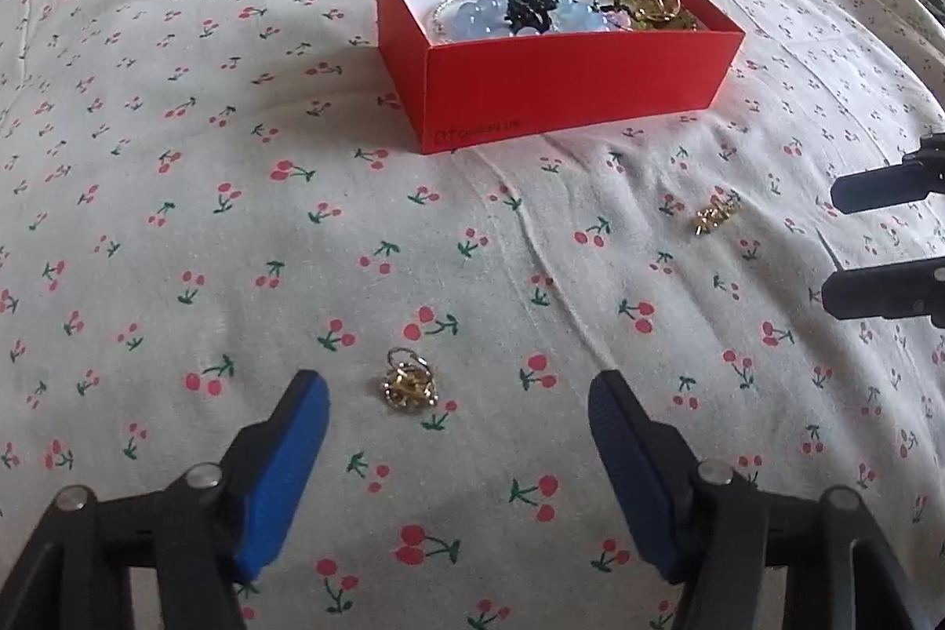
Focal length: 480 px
A grasp on the small gold ornament at (408, 388) requires a jaw opening of about 1.7 cm.
The distance separating the red box at (474, 91) and the bedsheet at (151, 187) is roughly 14.8 cm.
Seen from the camera, of the small gold ornament at (408, 388) and the bedsheet the further one is the bedsheet.
